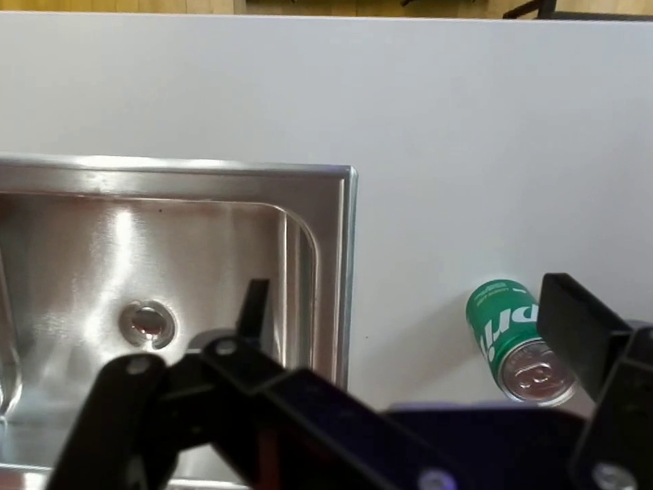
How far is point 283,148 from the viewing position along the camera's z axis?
15.80 inches

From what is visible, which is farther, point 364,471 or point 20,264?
point 20,264

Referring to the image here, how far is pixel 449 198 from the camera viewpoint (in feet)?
1.327

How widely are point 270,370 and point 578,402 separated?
42.1 cm

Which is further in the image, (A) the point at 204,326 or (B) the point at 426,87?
(A) the point at 204,326

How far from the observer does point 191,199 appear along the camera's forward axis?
0.422 m

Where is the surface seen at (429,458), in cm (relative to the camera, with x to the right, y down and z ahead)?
(1.5, 3.2, 7.5)

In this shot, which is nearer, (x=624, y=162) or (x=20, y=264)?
(x=624, y=162)

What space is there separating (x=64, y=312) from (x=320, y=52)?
1.396 ft

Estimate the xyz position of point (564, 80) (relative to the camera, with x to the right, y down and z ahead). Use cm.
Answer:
(17.6, -12.1, 37.5)

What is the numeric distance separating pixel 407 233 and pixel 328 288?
0.082 m

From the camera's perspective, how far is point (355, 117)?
391 mm

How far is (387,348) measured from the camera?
0.448 m

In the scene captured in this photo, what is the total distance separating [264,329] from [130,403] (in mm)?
42

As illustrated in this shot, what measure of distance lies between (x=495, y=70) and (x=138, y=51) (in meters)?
0.273

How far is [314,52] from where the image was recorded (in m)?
0.379

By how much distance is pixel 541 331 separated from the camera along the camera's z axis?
0.164m

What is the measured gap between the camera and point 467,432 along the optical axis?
0.301 ft

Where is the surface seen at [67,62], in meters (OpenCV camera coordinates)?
(-0.207, -0.145, 0.393)

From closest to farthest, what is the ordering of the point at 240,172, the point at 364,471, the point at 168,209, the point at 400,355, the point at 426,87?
1. the point at 364,471
2. the point at 426,87
3. the point at 240,172
4. the point at 400,355
5. the point at 168,209

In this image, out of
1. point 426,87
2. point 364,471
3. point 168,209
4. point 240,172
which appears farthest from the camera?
point 168,209

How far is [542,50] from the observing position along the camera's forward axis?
37.0 cm

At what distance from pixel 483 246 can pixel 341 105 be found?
163 millimetres
